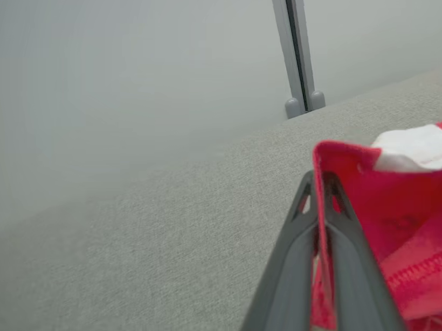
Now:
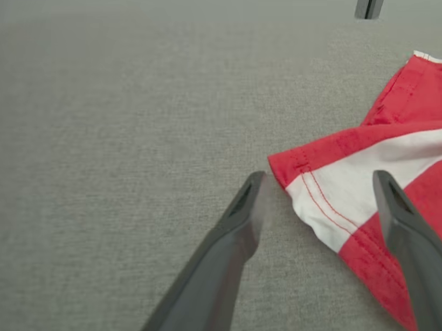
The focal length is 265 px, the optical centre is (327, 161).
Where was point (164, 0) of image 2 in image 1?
[107, 154]
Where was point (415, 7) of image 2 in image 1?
[343, 68]
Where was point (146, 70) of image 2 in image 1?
[80, 301]
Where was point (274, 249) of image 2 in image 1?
out of view
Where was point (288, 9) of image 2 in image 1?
[228, 116]
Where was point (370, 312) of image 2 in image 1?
out of view
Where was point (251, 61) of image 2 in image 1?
[186, 241]
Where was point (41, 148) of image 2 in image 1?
out of view
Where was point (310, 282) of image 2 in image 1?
out of view
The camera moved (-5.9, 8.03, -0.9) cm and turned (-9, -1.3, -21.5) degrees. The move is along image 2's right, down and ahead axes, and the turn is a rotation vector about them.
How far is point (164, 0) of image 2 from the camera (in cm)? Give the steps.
Match in image 1: (107, 154)
Lens distortion: too large to triangulate
Estimated depth: about 57.8 cm
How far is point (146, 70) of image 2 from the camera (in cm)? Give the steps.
Match in image 1: (80, 301)
Lens distortion: too large to triangulate
Estimated depth: about 22.3 cm
